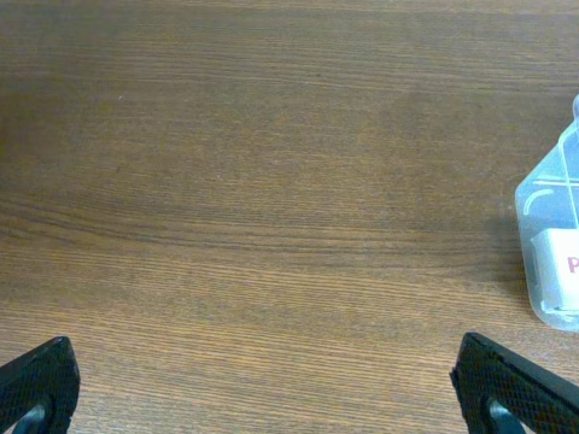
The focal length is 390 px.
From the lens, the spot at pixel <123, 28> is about 41.8 centimeters away.
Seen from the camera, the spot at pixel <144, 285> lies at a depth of 29.4 centimeters.
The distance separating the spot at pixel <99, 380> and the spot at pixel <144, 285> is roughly 7.2 centimeters.
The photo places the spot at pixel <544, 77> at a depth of 37.1 centimeters.
